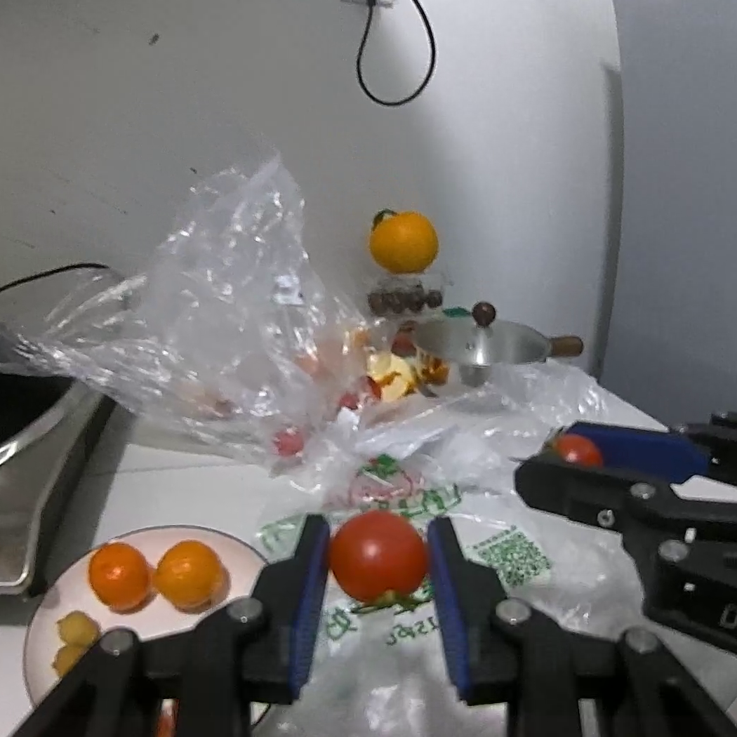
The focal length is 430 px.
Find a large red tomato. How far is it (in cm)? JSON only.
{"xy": [379, 556], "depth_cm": 11.0}
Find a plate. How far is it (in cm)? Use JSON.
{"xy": [157, 620], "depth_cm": 23.0}
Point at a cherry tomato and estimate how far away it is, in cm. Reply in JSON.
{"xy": [578, 448], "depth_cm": 14.1}
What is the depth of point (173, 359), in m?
0.40
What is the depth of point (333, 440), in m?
0.32
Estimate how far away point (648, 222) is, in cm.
50.9
